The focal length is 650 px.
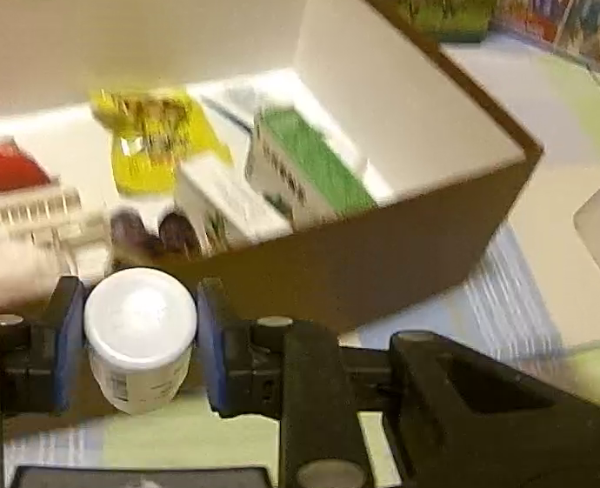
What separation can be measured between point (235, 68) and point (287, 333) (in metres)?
0.436

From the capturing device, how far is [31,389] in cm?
9.8

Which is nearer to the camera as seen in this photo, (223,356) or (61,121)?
(223,356)

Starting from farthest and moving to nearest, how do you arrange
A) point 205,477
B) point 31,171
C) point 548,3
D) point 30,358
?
point 548,3, point 31,171, point 30,358, point 205,477

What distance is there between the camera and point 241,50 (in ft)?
1.641

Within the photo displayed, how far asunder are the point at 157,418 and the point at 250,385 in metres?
0.239

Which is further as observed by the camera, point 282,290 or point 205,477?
point 282,290

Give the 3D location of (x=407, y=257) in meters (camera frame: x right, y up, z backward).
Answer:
(0.058, -0.008, -0.346)

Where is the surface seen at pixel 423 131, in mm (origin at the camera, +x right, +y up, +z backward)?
(84, 72, -429)

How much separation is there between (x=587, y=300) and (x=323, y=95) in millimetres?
264

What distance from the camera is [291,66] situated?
21.21 inches

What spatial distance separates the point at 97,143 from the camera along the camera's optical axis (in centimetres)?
44.1

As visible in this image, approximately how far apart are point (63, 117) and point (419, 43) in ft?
0.858

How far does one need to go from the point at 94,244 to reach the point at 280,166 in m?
0.125

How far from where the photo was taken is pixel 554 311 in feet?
1.435

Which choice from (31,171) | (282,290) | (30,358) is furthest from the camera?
(31,171)

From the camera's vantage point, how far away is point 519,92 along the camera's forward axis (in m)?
0.620

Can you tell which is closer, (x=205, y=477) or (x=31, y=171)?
(x=205, y=477)

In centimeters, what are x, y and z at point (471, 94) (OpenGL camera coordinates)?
(10.8, 8.7, -38.5)

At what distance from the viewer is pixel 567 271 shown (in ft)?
1.534

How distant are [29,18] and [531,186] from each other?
0.412 m

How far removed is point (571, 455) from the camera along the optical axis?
7.0 centimetres

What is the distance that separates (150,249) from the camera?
34.0 centimetres
